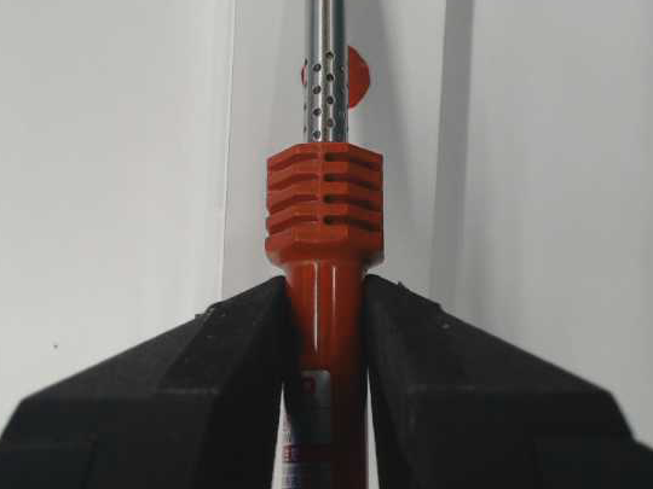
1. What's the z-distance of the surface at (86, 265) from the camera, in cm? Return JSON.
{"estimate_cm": 20.9}
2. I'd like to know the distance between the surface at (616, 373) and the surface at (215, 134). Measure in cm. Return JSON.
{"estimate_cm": 13.8}
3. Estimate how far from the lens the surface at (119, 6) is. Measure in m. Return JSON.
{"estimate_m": 0.210}
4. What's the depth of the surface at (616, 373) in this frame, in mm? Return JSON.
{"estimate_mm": 236}
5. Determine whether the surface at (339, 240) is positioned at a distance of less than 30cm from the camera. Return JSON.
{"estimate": true}
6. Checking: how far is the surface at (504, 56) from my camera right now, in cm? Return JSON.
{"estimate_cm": 22.9}
